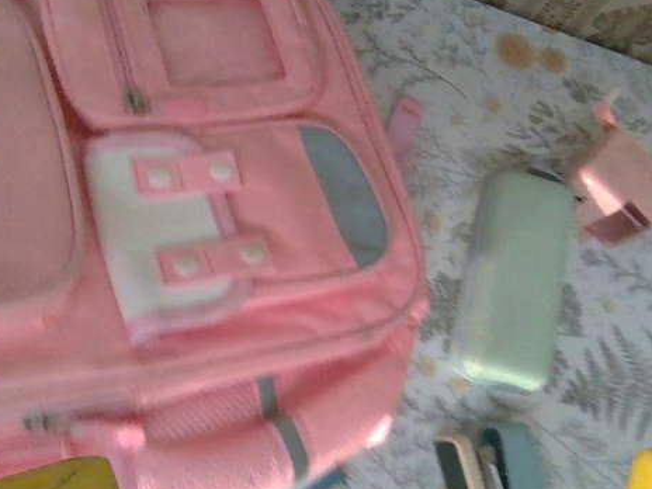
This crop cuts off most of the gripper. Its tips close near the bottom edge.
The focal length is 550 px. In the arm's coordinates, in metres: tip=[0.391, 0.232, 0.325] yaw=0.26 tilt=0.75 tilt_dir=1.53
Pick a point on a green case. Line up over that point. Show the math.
Green case: at (505, 332)
Going straight down, the gripper lands at: (271, 446)
Offset right in the picture ≈ 0.173 m
Offset up in the picture ≈ 0.072 m
Picture right, in the arm's axes = (cos(yaw), sin(yaw)) = (cos(0.26), sin(0.26)) = (0.966, 0.257)
Picture up, in the arm's axes = (-sin(yaw), cos(yaw)) = (-0.257, 0.966)
Move = offset right × picture right + offset up × picture up = 0.173 × (0.966, 0.257) + 0.072 × (-0.257, 0.966) = (0.149, 0.114) m
Goal = tip + move = (0.391, 0.232) + (0.149, 0.114) = (0.540, 0.346) m
Length of the move = √(0.149² + 0.114²) = 0.188 m
Lined up to begin with (within 0.02 m)? 0.188 ≥ 0.02, so no
